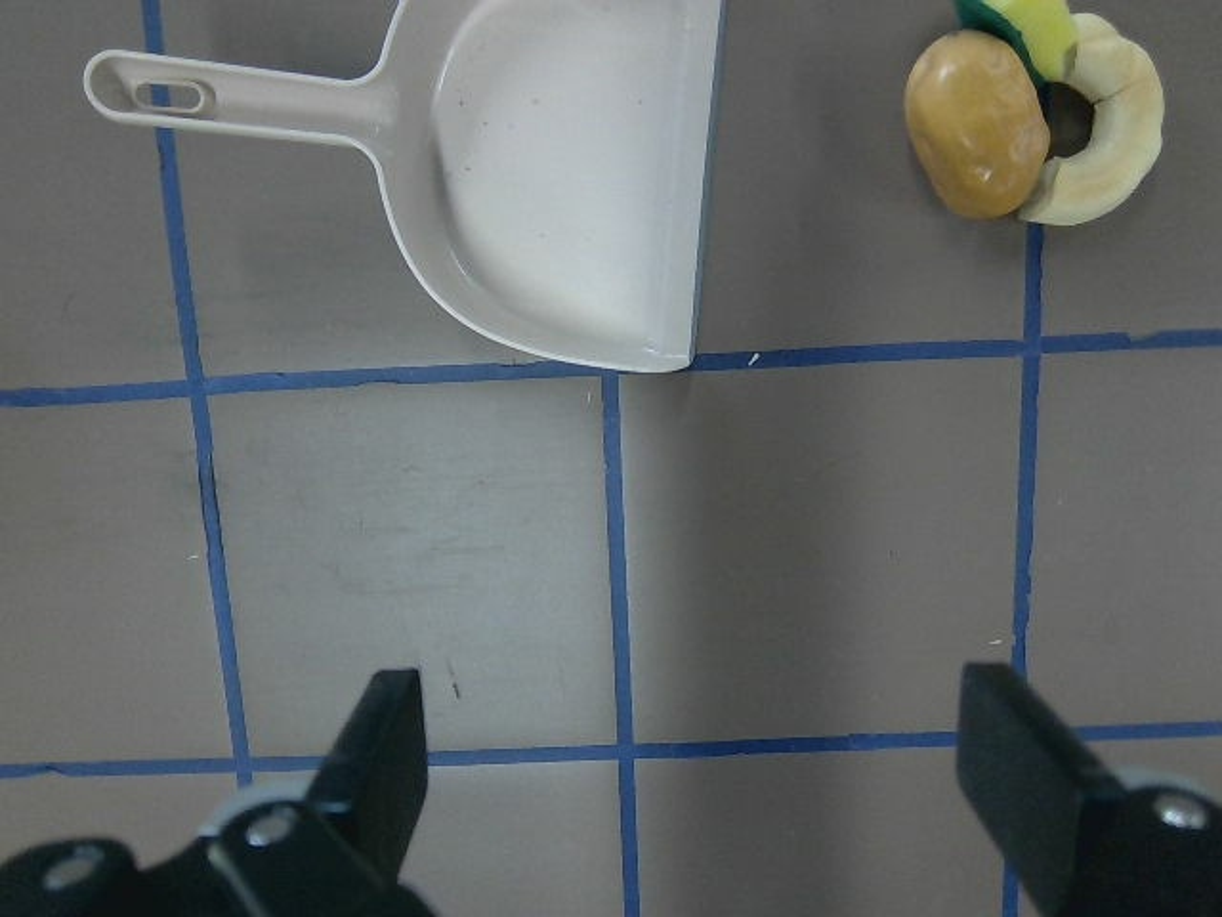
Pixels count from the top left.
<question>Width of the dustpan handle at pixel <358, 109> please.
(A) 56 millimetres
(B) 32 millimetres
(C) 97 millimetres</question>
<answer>B</answer>
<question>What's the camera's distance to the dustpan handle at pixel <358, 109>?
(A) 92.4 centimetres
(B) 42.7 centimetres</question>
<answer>B</answer>
